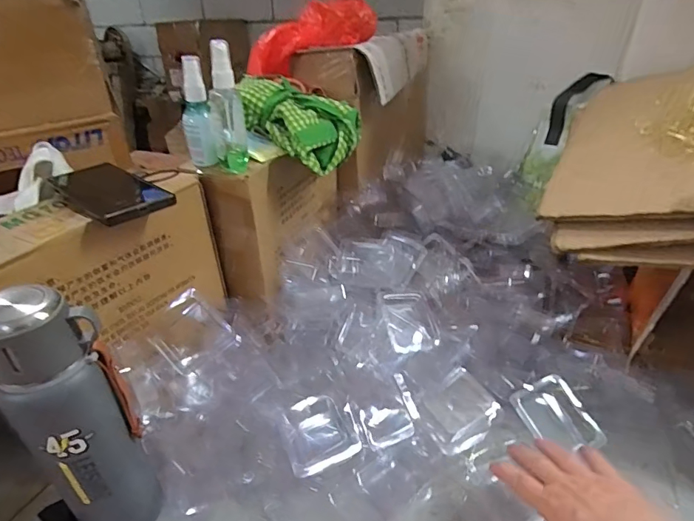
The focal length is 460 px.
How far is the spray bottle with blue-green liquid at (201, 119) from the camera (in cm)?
55.4
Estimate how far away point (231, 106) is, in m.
0.521
